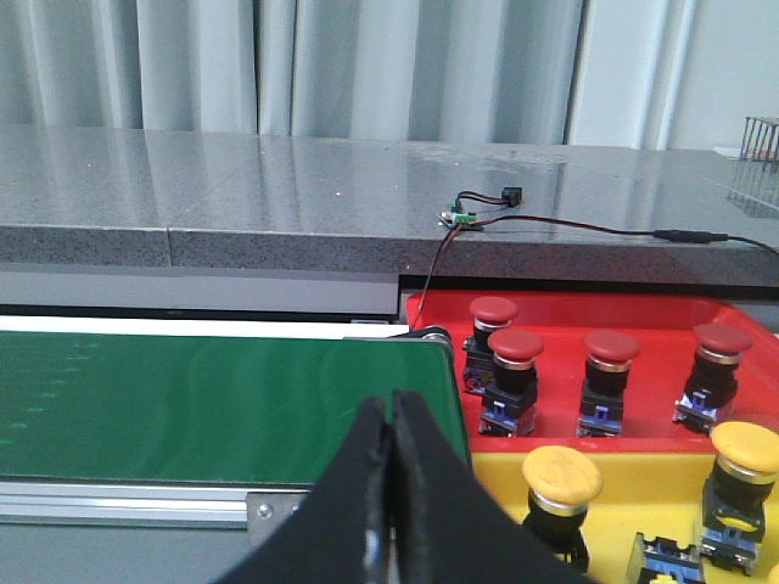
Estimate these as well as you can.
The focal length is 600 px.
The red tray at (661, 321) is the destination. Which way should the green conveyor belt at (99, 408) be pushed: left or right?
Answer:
Right.
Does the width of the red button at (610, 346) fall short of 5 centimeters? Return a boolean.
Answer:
True
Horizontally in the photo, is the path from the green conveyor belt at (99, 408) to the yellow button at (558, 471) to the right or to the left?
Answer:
Right.
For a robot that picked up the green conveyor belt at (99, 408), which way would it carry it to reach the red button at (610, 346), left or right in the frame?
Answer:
Right.
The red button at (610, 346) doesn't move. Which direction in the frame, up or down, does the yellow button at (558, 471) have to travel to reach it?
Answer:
Up.
